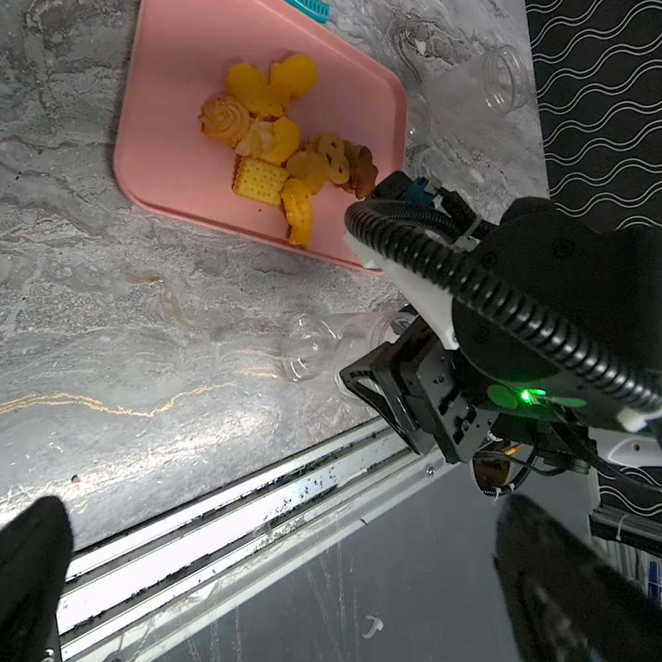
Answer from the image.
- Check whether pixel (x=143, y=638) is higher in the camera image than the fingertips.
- No.
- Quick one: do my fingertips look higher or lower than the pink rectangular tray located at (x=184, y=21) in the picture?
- Lower.
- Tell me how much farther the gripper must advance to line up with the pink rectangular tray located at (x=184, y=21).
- Roughly 35.7 cm.
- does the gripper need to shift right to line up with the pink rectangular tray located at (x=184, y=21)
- no
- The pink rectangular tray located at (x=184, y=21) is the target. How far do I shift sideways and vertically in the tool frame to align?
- Left: 8.5 cm; up: 9.6 cm.
